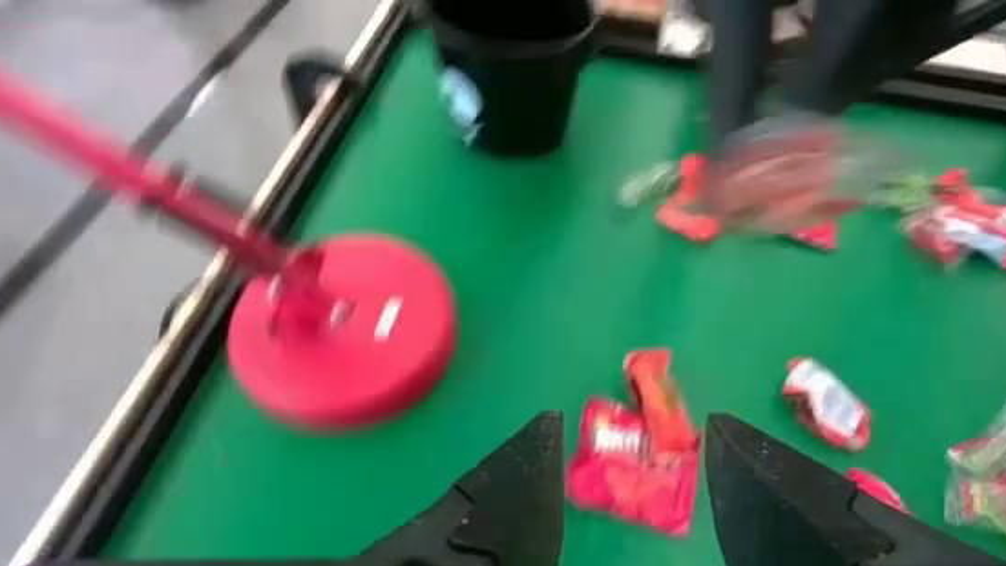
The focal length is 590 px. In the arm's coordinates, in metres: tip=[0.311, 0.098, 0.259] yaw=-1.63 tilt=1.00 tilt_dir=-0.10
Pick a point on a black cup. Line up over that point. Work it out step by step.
Black cup: pixel (515, 75)
Where the gripper would land: below the picture
Offset right in the picture ≈ -0.057 m
Offset up in the picture ≈ 0.385 m
Picture right, in the arm's axes = (cos(yaw), sin(yaw)) = (cos(-1.63), sin(-1.63)) = (-0.059, -0.998)
Picture up, in the arm's axes = (-sin(yaw), cos(yaw)) = (0.998, -0.059)
Move = offset right × picture right + offset up × picture up = -0.057 × (-0.059, -0.998) + 0.385 × (0.998, -0.059) = (0.388, 0.034) m
Goal = tip + move = (0.311, 0.098) + (0.388, 0.034) = (0.699, 0.132) m
Length of the move = √(0.388² + 0.034²) = 0.389 m
Lined up to begin with (within 0.02 m)? 0.389 ≥ 0.02, so no
